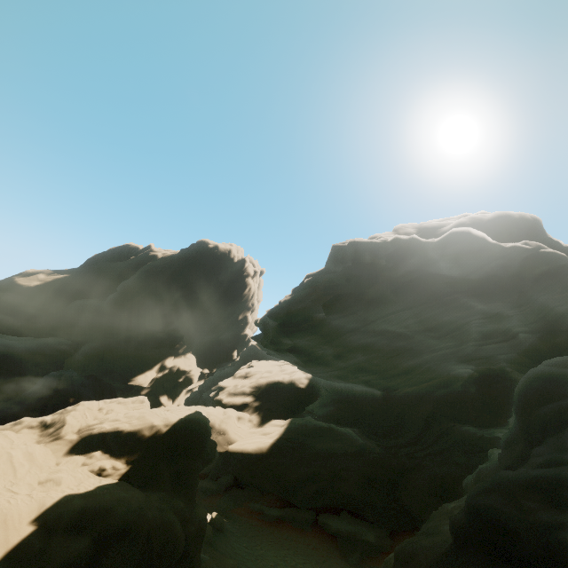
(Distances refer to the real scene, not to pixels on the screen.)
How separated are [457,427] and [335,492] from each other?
1075 cm

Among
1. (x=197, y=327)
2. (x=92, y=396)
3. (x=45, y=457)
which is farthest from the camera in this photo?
(x=197, y=327)

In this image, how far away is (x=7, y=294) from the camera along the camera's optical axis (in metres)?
44.2

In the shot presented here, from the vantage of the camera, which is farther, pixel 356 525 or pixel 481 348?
pixel 356 525

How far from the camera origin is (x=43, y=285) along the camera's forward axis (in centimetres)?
4512

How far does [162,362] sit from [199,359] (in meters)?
12.0

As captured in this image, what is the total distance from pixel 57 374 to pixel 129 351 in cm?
893

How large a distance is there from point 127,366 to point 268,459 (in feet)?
65.1

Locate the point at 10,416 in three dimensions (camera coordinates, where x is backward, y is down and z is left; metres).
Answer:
(-24.98, 11.67, 24.09)

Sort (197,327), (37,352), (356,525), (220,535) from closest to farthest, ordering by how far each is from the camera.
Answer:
(220,535) < (356,525) < (37,352) < (197,327)

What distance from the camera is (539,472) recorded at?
4.74 meters

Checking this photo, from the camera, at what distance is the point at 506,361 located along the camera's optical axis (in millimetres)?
19359

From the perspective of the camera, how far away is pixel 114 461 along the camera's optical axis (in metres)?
13.1

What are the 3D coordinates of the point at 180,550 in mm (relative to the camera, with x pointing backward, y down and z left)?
(-10594, 9948, 3857)

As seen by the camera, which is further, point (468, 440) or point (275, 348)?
point (468, 440)

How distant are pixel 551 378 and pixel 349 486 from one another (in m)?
19.3

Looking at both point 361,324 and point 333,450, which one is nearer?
point 361,324

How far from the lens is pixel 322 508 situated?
22.2m

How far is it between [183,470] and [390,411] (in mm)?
14844

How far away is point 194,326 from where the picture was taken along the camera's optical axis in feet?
146

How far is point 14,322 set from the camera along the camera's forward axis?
138ft

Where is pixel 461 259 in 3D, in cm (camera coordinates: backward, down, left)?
(-1412, -121, -885)

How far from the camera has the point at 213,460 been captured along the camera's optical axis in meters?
16.9
